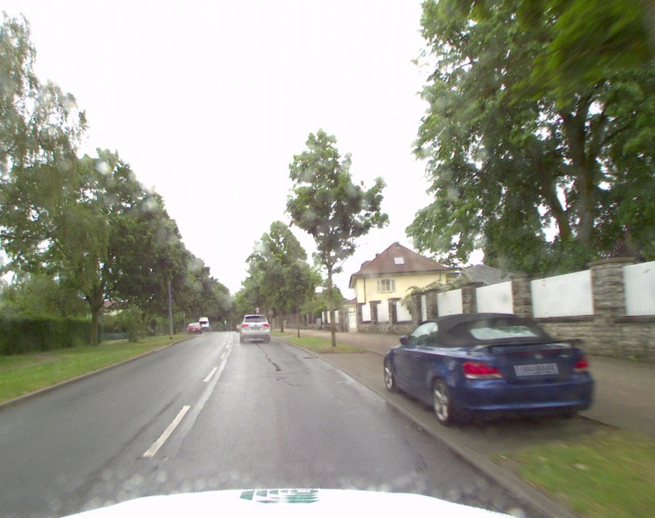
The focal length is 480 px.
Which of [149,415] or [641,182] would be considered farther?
[641,182]

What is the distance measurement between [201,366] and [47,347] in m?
20.8

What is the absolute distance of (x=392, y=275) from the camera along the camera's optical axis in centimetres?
6052

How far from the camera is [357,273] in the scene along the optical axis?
198ft

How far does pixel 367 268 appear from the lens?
2407 inches

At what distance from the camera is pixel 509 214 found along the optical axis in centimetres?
2429

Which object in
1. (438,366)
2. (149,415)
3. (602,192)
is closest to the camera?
(438,366)

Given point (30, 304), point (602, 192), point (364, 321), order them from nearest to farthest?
point (602, 192), point (364, 321), point (30, 304)

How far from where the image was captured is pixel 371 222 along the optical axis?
20714mm

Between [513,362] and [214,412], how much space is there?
428cm

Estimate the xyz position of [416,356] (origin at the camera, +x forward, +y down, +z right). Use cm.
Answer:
(727, 146, 128)

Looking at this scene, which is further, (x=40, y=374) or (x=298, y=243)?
(x=298, y=243)

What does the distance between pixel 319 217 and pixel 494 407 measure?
45.4ft

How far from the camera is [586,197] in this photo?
23.1 m

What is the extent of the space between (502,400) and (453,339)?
1027 millimetres

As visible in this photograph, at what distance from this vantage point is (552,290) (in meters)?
13.5

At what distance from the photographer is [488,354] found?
5.77m

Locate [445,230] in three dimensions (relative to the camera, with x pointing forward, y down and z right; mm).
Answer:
(23125, -1202, 5274)

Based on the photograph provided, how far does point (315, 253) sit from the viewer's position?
71.4ft

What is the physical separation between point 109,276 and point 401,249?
43.9 metres

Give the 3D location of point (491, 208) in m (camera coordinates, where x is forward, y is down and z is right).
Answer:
(23.62, -2.19, 7.41)

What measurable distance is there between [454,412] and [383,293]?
54502 mm

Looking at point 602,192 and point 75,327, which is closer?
point 602,192
